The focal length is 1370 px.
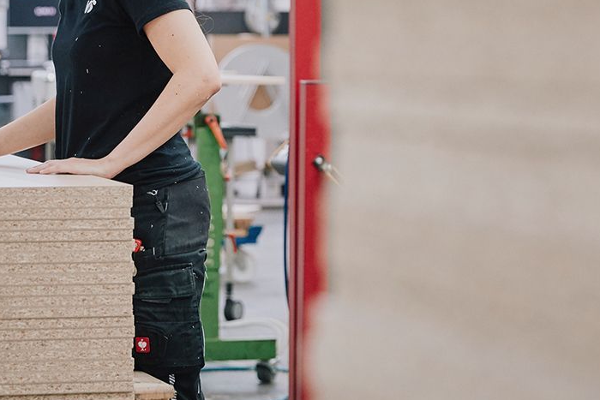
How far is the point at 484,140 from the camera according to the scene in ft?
2.31

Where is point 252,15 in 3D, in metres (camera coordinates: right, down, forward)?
(-0.38, -1.46, 10.76)

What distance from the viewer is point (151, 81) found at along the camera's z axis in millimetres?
2338

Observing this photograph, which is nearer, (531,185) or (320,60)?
(531,185)

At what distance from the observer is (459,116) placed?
718 millimetres

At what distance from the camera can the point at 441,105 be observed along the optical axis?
0.73 meters

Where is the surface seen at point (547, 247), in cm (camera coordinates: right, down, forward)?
(12, 2, 67)

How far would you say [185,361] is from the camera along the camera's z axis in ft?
7.86

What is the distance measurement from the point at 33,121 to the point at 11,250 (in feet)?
2.58

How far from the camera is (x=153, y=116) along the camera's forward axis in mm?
2224

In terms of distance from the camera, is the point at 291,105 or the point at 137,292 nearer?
the point at 137,292

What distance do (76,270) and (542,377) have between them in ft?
4.39

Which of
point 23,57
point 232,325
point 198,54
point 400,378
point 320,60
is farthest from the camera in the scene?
point 23,57

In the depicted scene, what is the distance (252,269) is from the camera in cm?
733

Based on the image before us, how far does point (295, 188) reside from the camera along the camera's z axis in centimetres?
423

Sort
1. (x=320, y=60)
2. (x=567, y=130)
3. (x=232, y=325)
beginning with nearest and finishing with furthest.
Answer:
(x=567, y=130), (x=320, y=60), (x=232, y=325)

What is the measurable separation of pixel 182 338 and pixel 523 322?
1737mm

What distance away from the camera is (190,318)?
2.40 meters

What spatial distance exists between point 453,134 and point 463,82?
0.09 feet

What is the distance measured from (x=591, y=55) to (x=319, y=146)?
11.6 ft

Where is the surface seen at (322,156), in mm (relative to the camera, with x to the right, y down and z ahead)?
(69, -133, 4154)

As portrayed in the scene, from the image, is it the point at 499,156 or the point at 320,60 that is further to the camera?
the point at 320,60

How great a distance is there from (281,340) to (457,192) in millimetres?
4900
